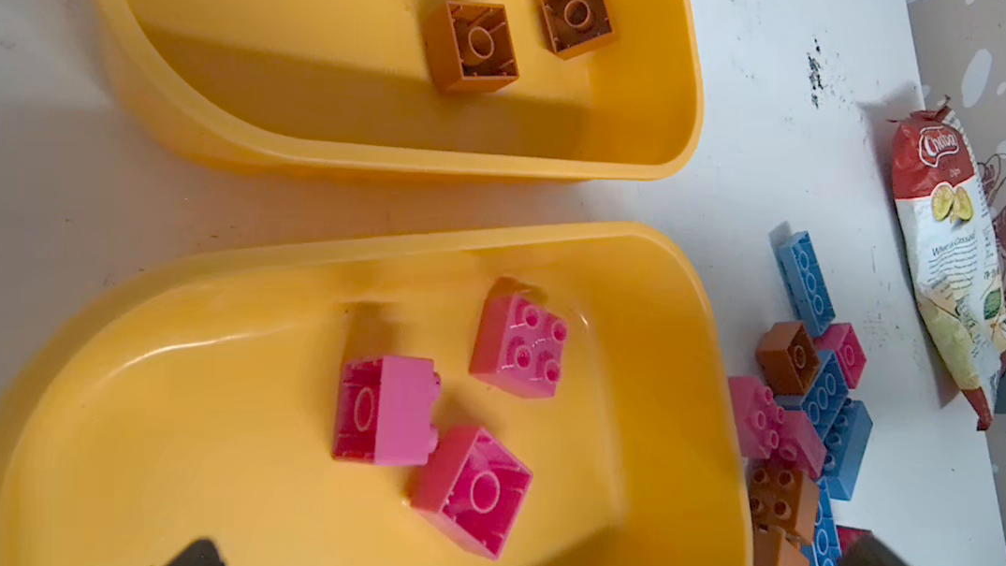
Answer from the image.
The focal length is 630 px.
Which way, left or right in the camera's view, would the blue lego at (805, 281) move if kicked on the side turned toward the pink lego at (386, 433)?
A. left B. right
B.
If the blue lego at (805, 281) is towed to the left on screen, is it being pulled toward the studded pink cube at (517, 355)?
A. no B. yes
B.
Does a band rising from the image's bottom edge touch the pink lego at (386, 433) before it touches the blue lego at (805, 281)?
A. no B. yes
B.
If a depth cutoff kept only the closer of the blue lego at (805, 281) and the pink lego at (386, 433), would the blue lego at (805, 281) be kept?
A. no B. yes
A.
